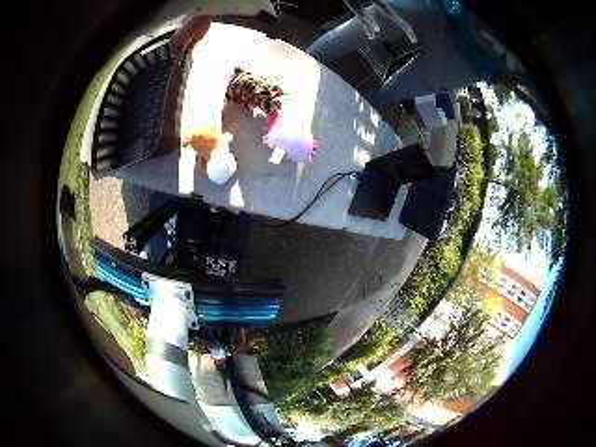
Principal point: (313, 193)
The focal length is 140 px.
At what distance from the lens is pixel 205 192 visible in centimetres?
34.9

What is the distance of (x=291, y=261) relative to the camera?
3.837 feet

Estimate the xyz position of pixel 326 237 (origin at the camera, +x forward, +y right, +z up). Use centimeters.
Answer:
(126.6, 14.8, -28.4)

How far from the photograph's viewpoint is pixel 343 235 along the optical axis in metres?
1.363

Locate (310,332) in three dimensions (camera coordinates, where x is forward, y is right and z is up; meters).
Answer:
(1.523, -0.008, -1.743)

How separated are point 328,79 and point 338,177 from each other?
384 millimetres

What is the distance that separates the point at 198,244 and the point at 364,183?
721 mm

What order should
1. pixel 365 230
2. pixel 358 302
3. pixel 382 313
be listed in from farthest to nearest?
1. pixel 382 313
2. pixel 358 302
3. pixel 365 230

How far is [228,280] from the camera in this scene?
27.9 centimetres

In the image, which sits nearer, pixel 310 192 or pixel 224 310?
pixel 224 310

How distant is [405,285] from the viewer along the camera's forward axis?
3.229m

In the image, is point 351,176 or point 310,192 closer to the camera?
point 310,192

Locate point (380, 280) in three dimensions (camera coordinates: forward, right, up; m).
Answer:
(2.190, 1.265, -1.329)

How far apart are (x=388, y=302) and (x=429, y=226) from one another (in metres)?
3.527

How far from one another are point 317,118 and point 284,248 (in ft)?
3.144

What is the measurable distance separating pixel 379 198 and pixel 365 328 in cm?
469.3

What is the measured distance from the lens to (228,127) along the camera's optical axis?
1.051 feet

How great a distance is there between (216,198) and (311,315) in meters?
1.947

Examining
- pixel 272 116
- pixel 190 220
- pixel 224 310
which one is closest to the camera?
pixel 224 310

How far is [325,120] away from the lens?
44.0 cm

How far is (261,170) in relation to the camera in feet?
1.322

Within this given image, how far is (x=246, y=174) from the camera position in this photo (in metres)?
0.387
